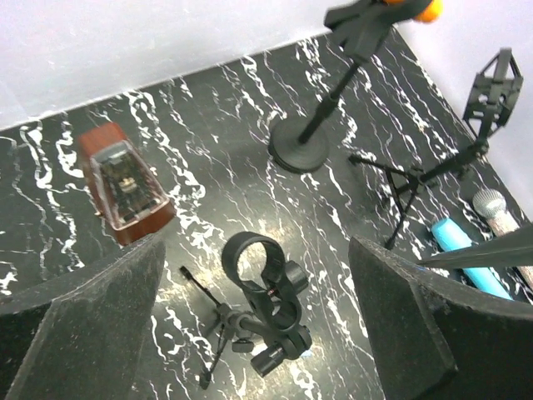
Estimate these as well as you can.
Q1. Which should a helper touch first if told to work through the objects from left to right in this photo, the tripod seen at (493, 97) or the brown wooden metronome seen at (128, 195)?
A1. The brown wooden metronome.

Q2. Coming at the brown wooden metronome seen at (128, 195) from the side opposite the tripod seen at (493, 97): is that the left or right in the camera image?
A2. Left.

